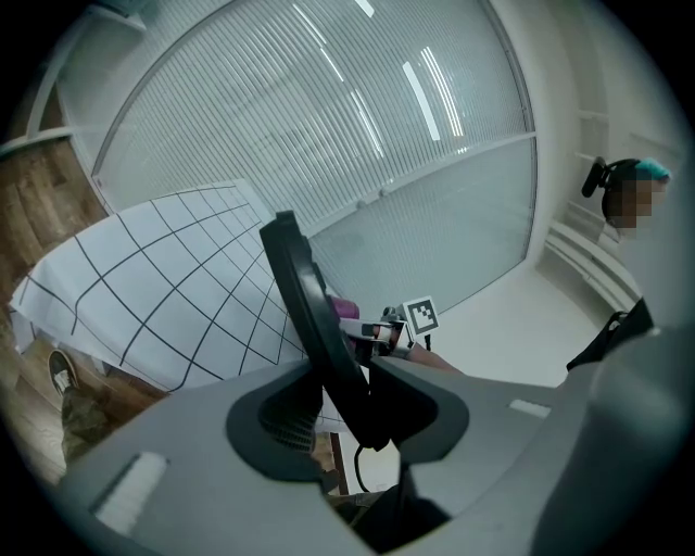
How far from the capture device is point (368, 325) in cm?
25.8

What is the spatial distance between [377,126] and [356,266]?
64.0cm

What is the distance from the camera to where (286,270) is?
87mm

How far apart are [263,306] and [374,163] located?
64.5 cm

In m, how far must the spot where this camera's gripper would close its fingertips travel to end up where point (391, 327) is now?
0.167

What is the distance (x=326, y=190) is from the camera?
2.015ft

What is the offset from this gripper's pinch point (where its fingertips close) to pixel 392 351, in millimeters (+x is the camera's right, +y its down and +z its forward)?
(64, 65, 135)

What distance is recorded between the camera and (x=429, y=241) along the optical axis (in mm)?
837

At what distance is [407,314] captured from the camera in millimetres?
256

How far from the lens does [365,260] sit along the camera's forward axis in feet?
2.760

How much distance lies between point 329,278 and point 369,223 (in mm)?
355

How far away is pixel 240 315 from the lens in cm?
25.1

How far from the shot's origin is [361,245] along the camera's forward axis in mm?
791

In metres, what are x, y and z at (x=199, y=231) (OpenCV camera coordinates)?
(-0.273, -0.084, 0.235)

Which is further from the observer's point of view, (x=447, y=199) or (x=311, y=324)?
(x=447, y=199)

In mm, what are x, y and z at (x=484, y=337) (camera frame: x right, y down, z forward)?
(1072, 468, 1021)

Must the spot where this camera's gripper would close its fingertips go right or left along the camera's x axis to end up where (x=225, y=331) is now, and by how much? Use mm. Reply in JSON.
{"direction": "left", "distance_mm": 192}

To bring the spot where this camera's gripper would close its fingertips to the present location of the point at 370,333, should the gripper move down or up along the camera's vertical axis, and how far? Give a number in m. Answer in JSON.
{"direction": "down", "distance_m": 0.038}

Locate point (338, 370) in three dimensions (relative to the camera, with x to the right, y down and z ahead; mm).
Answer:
(-5, 54, 88)

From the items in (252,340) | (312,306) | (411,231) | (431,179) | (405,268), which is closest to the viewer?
(312,306)

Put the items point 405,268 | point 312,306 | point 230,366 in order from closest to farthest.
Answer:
point 312,306, point 230,366, point 405,268

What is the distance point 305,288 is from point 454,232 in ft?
3.313

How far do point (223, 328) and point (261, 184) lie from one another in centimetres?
58.2

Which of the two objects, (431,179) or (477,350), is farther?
(477,350)

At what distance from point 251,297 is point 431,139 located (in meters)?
0.865

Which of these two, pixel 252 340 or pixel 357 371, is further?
pixel 252 340

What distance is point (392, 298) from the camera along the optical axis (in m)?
1.048
